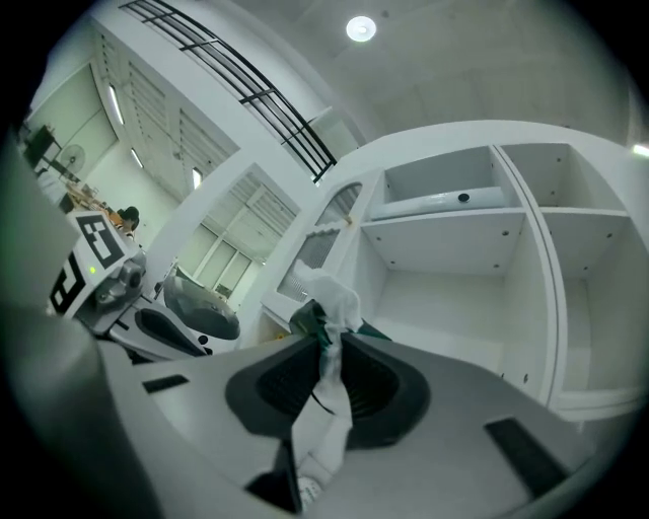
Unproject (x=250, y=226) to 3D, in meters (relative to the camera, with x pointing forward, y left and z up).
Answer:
(3.384, 1.838, 0.736)

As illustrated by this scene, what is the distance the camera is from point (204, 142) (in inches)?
65.90

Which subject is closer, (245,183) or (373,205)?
(373,205)

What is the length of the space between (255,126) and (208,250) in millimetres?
5337

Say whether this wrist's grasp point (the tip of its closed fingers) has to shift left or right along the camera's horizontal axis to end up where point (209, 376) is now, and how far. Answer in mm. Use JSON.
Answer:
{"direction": "left", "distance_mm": 38}

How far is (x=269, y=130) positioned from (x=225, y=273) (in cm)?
555.0

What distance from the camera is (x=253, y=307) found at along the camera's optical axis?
1.15 m

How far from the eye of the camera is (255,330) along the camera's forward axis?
1.562ft

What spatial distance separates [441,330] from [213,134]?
2456 mm

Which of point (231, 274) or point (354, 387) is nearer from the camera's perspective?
point (354, 387)

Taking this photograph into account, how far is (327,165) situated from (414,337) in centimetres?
270.4

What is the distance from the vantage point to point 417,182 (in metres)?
0.51

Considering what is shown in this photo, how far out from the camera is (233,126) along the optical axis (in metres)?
1.22

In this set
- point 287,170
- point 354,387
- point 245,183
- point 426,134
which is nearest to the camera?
point 354,387

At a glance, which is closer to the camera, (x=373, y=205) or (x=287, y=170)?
(x=373, y=205)

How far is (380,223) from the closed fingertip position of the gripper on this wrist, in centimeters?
34.2

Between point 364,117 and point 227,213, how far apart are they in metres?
3.93

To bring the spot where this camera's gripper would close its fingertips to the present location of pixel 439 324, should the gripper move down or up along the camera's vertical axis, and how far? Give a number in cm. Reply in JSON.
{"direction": "down", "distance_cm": 13.6}

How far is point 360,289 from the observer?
430mm

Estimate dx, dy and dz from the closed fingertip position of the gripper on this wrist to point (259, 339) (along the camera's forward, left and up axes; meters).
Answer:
(0.372, 0.237, -0.236)

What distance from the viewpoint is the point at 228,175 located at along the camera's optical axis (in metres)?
1.27

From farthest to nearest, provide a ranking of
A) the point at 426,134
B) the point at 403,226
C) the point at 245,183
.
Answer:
1. the point at 245,183
2. the point at 426,134
3. the point at 403,226

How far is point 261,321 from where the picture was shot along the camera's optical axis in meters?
0.49

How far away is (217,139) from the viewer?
1280mm

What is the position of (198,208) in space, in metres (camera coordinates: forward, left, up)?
(1.120, 1.189, 0.450)

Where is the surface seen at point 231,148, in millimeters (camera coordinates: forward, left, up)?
(1349, 1093, 1235)

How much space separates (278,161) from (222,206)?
7.709ft
